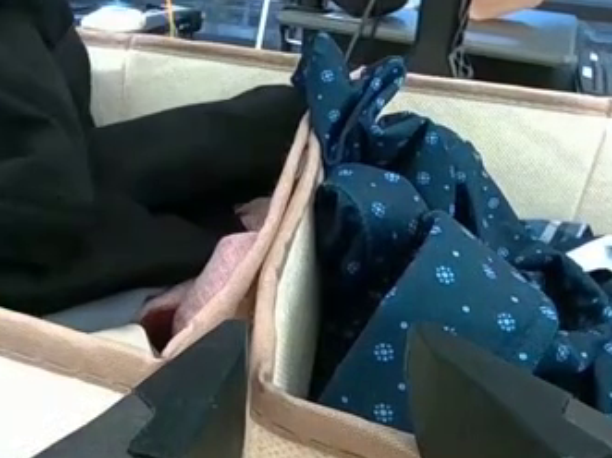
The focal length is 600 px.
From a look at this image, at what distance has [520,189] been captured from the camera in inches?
14.80

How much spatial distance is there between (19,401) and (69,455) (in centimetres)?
7.1

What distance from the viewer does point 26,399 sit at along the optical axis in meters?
0.119

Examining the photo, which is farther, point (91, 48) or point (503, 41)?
point (503, 41)

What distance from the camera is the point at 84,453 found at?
59 millimetres

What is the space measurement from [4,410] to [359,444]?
3.01 inches

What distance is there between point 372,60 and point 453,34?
15.99 inches

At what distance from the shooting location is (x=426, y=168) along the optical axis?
0.229 meters

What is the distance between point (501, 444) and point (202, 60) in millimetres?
346

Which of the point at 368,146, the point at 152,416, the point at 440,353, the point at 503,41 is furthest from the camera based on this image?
the point at 503,41

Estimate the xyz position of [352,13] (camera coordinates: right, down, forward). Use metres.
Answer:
(0.072, -0.352, 0.996)

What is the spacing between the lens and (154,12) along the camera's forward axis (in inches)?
84.75

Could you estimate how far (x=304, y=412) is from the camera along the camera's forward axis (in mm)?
103

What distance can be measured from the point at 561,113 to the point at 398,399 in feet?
0.867

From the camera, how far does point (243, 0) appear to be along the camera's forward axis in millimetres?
2999

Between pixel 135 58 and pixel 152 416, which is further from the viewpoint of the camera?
pixel 135 58

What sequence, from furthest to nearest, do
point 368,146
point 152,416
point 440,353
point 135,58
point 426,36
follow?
point 426,36 → point 135,58 → point 368,146 → point 440,353 → point 152,416

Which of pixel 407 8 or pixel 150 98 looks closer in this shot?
pixel 150 98

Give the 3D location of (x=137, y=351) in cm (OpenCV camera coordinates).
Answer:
(-3.3, 2.4, 11.3)

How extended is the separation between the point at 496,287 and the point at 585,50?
1.113 m

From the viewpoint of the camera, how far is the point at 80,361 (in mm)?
111

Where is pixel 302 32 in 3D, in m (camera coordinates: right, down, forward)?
(-0.009, -0.321, 0.987)

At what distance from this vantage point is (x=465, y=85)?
36.1cm
